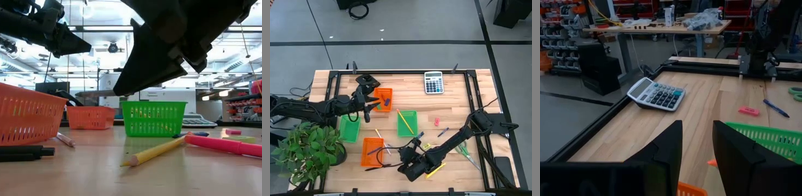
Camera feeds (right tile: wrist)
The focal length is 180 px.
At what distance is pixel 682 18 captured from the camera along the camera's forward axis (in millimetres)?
2275

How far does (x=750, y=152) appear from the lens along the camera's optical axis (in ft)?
0.21

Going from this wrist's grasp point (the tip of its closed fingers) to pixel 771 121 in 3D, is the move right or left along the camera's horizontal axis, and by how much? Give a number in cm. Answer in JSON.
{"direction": "right", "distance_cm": 21.9}

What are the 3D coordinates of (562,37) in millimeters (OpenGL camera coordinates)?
(-1572, 883, -2672)

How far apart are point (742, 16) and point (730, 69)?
10.504ft

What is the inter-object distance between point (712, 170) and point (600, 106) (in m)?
2.07

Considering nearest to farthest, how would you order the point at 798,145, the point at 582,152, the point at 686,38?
the point at 798,145 < the point at 582,152 < the point at 686,38

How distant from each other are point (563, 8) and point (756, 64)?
8.877 ft

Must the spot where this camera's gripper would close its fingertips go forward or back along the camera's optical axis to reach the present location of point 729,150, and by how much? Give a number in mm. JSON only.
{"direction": "back", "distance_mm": 33}

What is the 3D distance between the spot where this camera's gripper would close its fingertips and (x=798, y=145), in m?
0.28

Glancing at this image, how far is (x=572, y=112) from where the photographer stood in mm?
2114

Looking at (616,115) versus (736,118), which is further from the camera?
(616,115)

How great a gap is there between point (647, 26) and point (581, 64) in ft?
3.27

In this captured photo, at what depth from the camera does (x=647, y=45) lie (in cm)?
408.6

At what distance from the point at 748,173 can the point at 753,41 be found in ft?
1.94

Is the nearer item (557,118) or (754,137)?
(754,137)

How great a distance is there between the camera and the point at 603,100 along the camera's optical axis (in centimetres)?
227.7

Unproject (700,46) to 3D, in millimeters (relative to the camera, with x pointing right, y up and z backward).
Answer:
(373, 653, -2220)

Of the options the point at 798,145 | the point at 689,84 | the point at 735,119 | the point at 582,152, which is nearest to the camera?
the point at 798,145

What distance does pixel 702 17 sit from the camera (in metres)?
1.81

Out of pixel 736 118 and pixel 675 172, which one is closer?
pixel 675 172

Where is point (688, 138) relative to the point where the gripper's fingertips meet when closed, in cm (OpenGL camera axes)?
(2.1, -6.8, -27.2)

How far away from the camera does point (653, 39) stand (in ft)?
15.06

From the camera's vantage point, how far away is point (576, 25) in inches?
96.89

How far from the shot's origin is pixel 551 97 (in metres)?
2.48

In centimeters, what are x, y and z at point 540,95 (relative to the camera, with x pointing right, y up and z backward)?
(-180.5, 3.4, -257.9)

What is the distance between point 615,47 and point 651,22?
1.87 metres
